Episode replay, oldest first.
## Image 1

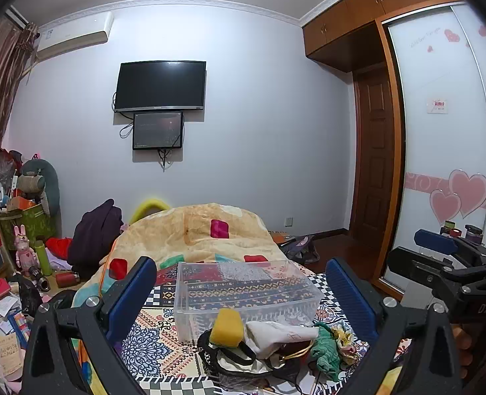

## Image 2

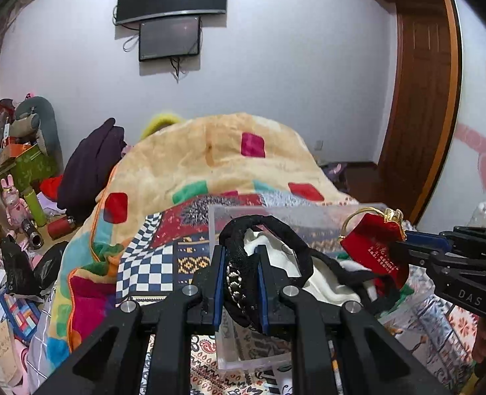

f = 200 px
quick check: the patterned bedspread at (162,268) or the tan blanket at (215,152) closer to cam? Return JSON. {"value": "patterned bedspread"}
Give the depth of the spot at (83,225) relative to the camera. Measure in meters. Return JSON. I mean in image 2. {"value_m": 0.44}
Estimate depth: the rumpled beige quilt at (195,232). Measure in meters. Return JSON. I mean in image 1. {"value_m": 0.84}
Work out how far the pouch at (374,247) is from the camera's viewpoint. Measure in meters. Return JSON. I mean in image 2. {"value_m": 0.15}
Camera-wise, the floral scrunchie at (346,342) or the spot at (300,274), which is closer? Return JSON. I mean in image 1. {"value": "floral scrunchie at (346,342)"}
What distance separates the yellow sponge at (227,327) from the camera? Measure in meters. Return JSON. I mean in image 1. {"value_m": 0.21}
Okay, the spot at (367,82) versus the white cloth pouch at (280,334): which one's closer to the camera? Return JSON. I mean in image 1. {"value": "white cloth pouch at (280,334)"}
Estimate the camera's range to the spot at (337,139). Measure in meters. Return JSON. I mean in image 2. {"value_m": 1.73}
